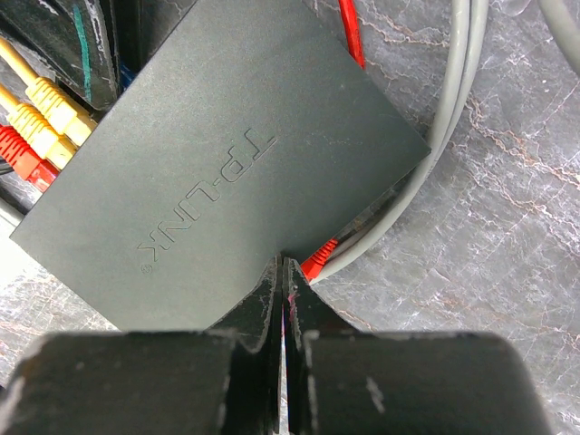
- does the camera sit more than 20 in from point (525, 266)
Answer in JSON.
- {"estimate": false}
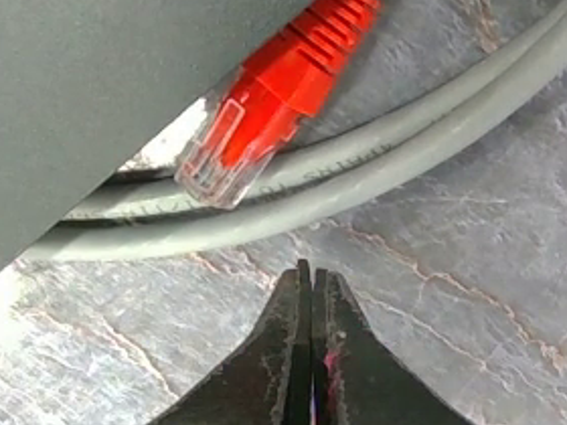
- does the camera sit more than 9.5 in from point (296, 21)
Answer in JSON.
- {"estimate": false}
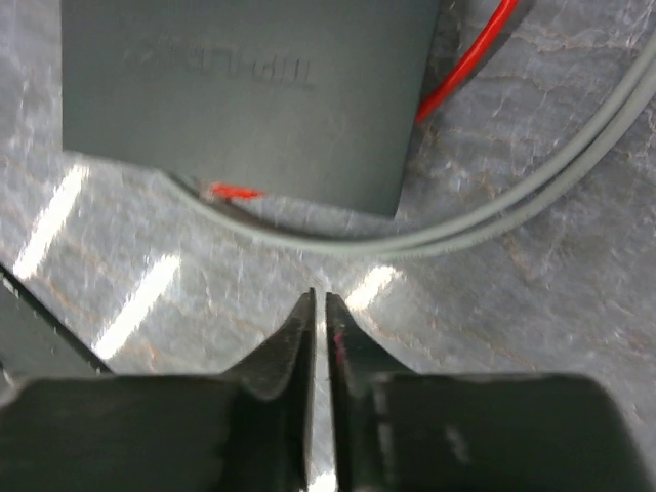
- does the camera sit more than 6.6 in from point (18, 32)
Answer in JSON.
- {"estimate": true}
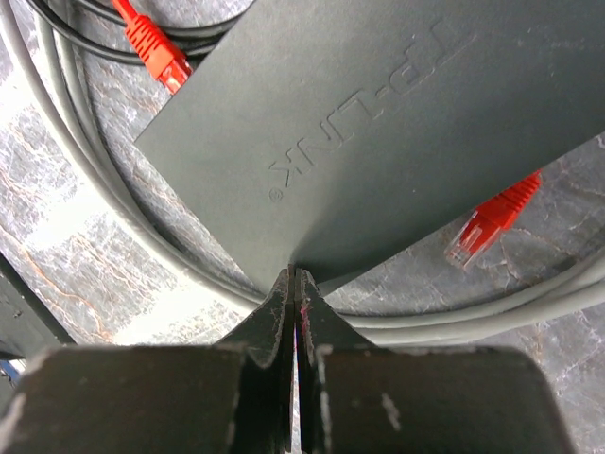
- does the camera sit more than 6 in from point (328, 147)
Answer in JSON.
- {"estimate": false}
